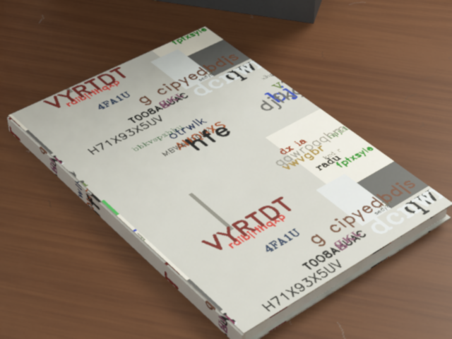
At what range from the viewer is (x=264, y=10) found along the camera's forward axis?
2.455 ft

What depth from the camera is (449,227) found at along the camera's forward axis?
23.94 inches

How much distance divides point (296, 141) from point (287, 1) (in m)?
0.132

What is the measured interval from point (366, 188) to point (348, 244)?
43 mm

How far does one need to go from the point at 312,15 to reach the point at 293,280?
0.231m

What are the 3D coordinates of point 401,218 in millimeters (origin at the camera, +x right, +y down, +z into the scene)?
(88, 25, 597)

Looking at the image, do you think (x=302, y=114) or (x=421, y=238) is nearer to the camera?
(x=421, y=238)

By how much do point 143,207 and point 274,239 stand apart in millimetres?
69

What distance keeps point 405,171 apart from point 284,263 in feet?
0.310

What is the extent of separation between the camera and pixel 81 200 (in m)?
0.623

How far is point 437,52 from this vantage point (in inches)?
28.49

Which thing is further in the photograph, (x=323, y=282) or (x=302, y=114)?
(x=302, y=114)

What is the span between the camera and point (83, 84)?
680 mm

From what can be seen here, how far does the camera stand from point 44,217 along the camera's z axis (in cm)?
61.2

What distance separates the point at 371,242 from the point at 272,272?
0.053 m

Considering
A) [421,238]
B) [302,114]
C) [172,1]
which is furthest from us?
[172,1]

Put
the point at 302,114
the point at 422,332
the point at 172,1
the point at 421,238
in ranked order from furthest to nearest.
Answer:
the point at 172,1, the point at 302,114, the point at 421,238, the point at 422,332

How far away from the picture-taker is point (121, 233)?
601mm

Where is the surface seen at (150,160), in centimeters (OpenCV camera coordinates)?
(-4.0, -0.5, 63.0)

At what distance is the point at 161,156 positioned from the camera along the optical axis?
2.076ft

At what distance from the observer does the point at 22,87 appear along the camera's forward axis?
2.281 ft

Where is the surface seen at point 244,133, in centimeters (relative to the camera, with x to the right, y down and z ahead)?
(1.0, -2.0, 64.8)
